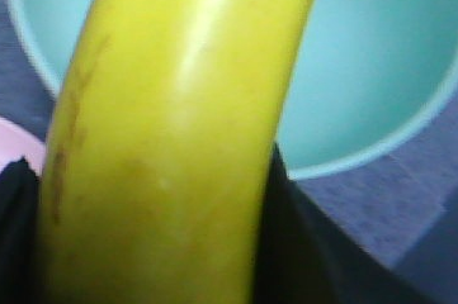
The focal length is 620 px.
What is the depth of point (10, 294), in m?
0.096
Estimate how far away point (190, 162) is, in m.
0.095
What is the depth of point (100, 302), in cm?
9.6
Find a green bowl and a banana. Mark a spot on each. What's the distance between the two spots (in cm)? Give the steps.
Green bowl: pixel (391, 32), depth ~ 30.7 cm
Banana: pixel (169, 108), depth ~ 9.5 cm
Offset in the image plane ~ 11.6 cm
Depth offset = 30.7 - 9.5 = 21.2 cm
Distance = sqrt(offset in the image plane**2 + depth offset**2) = sqrt(11.6**2 + 21.2**2) = 24.2 cm
